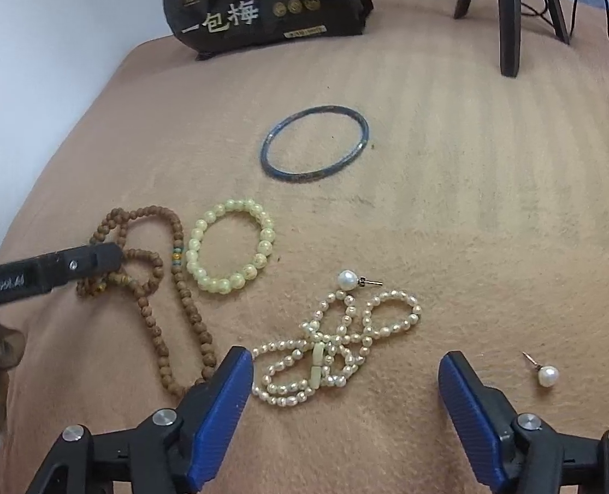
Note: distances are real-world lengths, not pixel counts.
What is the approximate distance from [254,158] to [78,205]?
0.689 ft

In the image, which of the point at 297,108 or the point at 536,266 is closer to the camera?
the point at 536,266

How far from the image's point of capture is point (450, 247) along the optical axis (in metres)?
0.142

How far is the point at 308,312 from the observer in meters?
0.149

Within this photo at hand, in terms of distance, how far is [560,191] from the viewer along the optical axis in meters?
0.136

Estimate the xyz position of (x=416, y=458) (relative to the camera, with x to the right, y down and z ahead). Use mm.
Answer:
(40, 79, 102)

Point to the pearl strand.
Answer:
(332, 347)

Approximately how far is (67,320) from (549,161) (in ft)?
1.126

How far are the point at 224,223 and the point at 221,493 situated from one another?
0.145 metres

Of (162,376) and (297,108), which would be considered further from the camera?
(297,108)

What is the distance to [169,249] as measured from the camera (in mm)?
202

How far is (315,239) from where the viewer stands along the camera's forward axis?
0.552 feet

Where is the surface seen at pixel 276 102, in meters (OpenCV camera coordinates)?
(-0.024, -0.115, 0.251)

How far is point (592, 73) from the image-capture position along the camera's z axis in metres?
0.176

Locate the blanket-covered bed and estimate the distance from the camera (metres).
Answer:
(448, 146), 0.174 metres

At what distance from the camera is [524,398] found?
9.9 centimetres

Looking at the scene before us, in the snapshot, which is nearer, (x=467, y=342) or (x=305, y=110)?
(x=467, y=342)

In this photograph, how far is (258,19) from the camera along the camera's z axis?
11.98 inches

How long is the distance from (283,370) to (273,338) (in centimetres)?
1.6
